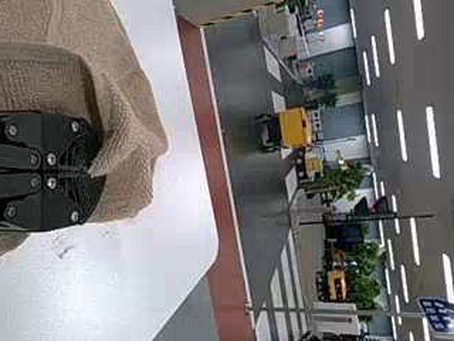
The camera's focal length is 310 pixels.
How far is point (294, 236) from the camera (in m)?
6.569
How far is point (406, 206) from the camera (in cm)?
841.4
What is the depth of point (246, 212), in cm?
362.6
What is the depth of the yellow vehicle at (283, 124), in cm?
475.6
